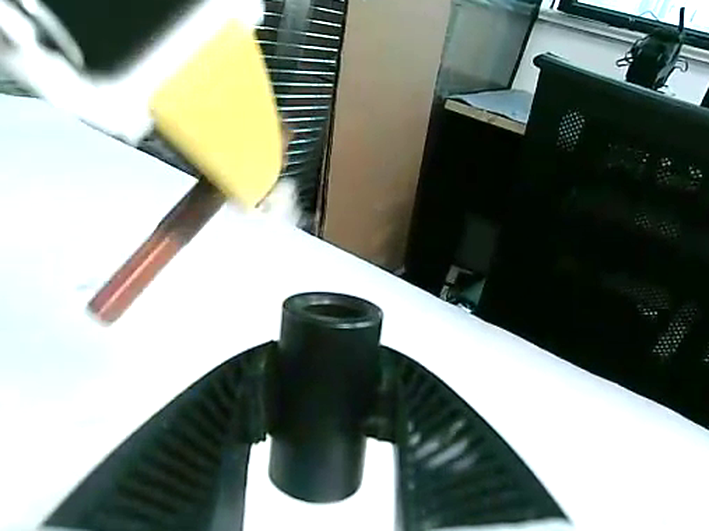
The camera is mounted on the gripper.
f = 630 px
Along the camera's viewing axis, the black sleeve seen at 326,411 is 11.7cm out.
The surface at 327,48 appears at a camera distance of 116.0cm.
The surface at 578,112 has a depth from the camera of 51.7cm.
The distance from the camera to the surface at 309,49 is 115.1cm.
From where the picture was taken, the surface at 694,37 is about 162.6cm away.
